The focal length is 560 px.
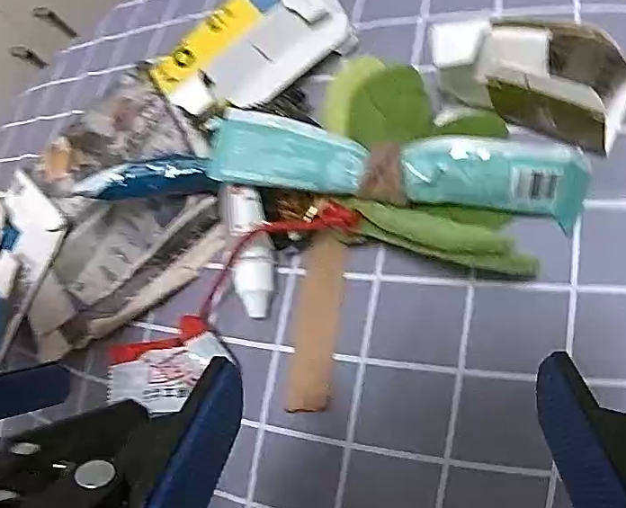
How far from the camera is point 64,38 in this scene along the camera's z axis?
0.731m

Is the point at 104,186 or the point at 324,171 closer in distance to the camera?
the point at 324,171

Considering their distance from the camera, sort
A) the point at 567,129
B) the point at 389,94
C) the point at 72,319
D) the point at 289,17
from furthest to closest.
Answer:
the point at 72,319 > the point at 289,17 > the point at 389,94 > the point at 567,129

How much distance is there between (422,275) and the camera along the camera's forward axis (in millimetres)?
212

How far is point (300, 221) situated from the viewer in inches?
8.73

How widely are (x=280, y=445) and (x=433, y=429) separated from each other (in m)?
0.063

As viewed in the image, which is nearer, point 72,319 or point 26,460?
point 26,460

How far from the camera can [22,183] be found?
279mm

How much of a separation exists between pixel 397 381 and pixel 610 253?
0.092m

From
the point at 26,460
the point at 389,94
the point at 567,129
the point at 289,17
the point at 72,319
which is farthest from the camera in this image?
the point at 72,319

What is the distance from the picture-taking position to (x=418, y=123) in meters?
0.220

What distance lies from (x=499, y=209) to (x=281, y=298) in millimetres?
98

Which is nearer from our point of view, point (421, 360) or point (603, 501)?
point (603, 501)

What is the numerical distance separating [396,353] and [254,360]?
0.063 meters

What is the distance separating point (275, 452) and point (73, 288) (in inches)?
5.45

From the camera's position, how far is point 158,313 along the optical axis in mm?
268

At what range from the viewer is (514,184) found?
187mm

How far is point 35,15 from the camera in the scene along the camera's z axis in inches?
26.68

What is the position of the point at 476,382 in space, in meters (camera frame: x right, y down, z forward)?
(0.057, 0.047, 0.189)

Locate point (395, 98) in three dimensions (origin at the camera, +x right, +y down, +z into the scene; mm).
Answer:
(33, -65, 222)

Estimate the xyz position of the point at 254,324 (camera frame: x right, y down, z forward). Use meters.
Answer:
(-0.025, 0.030, 0.240)

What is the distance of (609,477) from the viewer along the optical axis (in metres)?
0.072

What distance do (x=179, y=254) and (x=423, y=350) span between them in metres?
0.128
